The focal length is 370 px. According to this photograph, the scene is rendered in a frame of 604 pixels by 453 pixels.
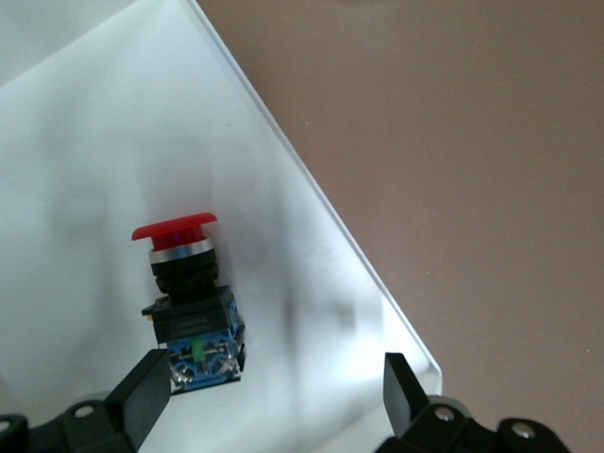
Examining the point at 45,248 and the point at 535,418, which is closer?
the point at 45,248

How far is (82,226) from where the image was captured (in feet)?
0.62

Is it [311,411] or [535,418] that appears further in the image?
[535,418]

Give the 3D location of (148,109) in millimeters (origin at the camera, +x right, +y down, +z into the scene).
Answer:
(-82, -63, 191)

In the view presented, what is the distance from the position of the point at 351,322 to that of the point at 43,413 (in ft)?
0.55

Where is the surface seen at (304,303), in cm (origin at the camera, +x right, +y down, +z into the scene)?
(0.0, 4.0, 19.3)

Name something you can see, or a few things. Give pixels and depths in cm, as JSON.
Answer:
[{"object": "white drawer floor", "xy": [94, 142], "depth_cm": 19.0}, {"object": "button", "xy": [184, 303], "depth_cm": 16.3}]

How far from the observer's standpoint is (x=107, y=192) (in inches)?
7.51

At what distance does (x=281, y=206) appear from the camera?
19.3cm

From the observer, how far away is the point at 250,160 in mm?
193

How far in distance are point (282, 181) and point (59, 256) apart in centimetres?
12.3

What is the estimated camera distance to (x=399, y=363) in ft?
0.44

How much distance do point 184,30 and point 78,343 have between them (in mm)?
175

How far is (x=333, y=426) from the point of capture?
19.5 centimetres

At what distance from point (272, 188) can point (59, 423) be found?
5.09 inches

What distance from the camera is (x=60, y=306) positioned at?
0.625 ft

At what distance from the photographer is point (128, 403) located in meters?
0.12
